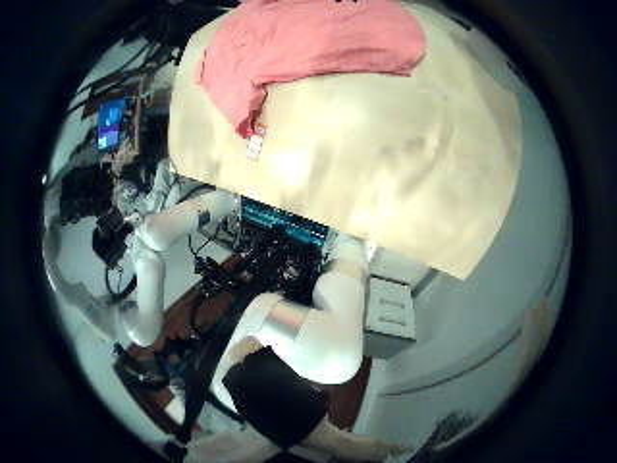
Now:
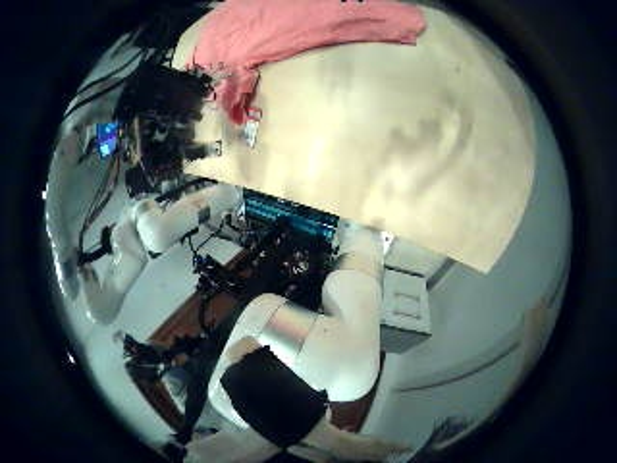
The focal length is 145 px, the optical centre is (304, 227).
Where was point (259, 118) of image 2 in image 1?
[263, 134]
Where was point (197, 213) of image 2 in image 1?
[198, 216]
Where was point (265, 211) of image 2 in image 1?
[261, 218]
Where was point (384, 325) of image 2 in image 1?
[370, 330]
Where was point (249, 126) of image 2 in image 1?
[254, 140]
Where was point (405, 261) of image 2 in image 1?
[390, 270]
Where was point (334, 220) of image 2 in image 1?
[324, 230]
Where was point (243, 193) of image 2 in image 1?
[241, 201]
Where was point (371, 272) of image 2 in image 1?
[355, 276]
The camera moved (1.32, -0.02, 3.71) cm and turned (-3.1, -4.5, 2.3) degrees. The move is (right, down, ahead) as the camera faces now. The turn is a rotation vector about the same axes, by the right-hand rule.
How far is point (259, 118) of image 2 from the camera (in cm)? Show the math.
Match in image 1: (263, 134)
Lens distortion: too large to triangulate
Estimated depth ≈ 26.4 cm
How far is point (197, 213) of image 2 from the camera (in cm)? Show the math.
Match in image 1: (198, 216)
Lens distortion: too large to triangulate
Estimated depth ≈ 35.3 cm
